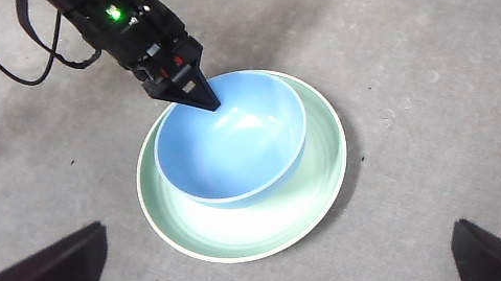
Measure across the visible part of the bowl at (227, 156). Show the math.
True span ≈ 13.6 cm
Opposite edges: (169, 183), (298, 97)
Span in the image = √((298 - 169)² + (183 - 97)²) = 155 px
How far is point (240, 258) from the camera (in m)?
0.389
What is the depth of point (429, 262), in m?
0.388
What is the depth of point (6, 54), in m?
0.590
